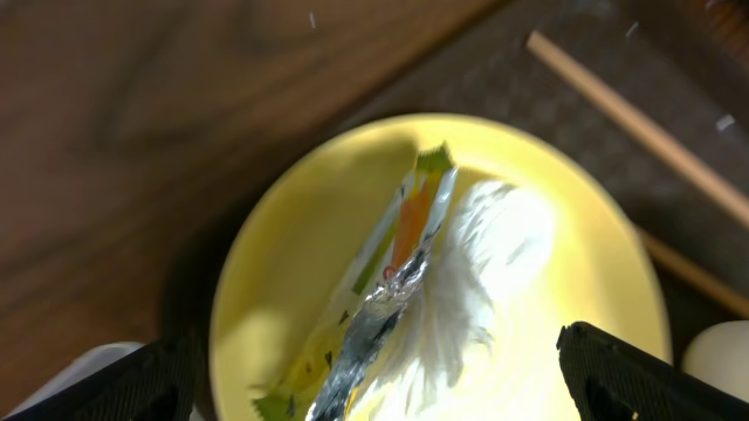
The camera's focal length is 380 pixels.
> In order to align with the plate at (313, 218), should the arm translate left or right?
left
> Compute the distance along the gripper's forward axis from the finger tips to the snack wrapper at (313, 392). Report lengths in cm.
1.9
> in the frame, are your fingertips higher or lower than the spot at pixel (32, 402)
higher
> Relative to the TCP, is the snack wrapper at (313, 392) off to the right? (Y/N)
N
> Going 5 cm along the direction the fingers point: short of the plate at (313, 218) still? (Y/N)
Y
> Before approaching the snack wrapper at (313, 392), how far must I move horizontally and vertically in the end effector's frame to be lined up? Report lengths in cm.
2.1 left; 4.2 down
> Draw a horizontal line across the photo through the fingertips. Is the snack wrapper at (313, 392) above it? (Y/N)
N
